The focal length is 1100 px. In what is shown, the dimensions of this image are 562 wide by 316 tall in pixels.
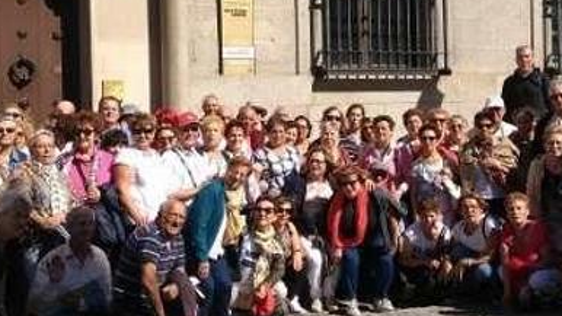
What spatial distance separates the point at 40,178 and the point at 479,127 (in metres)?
4.18

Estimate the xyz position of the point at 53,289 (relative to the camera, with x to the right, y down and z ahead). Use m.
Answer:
(-1.43, 0.82, 7.00)

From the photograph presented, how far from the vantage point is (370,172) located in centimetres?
929

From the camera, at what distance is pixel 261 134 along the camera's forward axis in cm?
936

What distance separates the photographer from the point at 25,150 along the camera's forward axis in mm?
7900

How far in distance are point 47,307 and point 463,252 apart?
3694 millimetres

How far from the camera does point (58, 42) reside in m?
11.0

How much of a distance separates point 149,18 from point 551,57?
18.2 ft

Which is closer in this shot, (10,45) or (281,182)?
(281,182)

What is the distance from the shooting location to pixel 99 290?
7.03 metres

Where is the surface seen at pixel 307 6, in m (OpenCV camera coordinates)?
(0.29, -1.65, 11.96)

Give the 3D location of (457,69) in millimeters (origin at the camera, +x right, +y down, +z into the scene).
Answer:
(2125, -1067, 13194)

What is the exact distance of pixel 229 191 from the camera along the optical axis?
8.31 meters

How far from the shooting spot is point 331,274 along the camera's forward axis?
8.94m

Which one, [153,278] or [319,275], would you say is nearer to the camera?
[153,278]

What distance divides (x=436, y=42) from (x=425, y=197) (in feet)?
13.6

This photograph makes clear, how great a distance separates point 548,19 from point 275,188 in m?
6.46

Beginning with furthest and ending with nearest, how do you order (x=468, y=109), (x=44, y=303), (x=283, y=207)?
(x=468, y=109)
(x=283, y=207)
(x=44, y=303)

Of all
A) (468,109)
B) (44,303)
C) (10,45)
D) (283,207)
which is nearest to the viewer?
(44,303)

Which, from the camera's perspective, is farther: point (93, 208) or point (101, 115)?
point (101, 115)

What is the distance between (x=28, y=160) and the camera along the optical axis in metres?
7.46

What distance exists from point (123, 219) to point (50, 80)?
11.8 ft

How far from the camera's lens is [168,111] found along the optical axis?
29.6ft
